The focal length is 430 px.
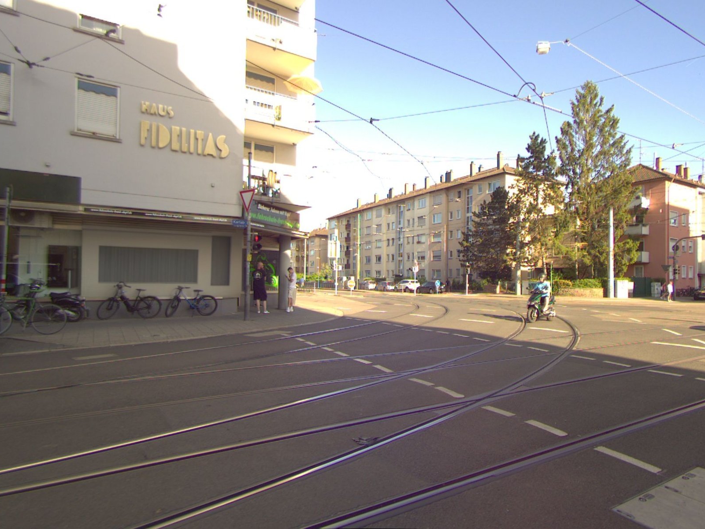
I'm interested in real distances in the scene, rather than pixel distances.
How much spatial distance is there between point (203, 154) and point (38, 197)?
449cm

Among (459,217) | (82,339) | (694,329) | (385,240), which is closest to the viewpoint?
(82,339)

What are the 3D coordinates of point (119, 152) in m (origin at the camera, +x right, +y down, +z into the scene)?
(-6.70, -3.08, 12.84)

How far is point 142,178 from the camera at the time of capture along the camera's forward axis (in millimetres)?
13120

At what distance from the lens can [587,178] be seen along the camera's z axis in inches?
1620

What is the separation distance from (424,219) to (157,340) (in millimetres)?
61862

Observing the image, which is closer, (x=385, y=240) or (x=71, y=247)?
(x=71, y=247)

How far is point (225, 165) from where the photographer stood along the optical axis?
1435 centimetres

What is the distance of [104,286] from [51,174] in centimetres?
363

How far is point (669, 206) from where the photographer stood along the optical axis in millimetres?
44704

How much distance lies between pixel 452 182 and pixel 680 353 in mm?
58073

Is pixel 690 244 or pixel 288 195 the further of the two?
pixel 690 244

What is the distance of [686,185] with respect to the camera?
4685 cm

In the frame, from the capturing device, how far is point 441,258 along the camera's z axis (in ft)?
212

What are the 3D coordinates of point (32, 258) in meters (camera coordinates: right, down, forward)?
(-9.45, -0.17, 13.29)

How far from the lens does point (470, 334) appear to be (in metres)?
10.2

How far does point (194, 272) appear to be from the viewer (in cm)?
1535

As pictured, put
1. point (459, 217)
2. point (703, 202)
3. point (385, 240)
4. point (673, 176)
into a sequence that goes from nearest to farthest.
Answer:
point (673, 176), point (703, 202), point (459, 217), point (385, 240)

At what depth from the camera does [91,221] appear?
45.4 ft

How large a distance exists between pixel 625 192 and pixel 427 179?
128ft

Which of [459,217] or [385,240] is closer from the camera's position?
[459,217]

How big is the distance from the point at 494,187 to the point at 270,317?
4352cm

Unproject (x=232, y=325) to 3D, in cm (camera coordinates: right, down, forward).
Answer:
(-322, 158, 1186)
